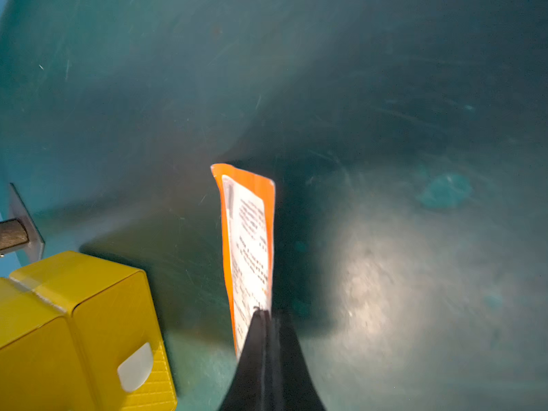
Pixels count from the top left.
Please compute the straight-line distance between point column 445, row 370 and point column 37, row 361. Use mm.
286 mm
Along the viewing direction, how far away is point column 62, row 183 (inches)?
12.5 in
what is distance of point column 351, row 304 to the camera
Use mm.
151 mm
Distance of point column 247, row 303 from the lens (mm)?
131 mm
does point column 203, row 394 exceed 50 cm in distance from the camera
No
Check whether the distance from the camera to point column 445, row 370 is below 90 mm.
No
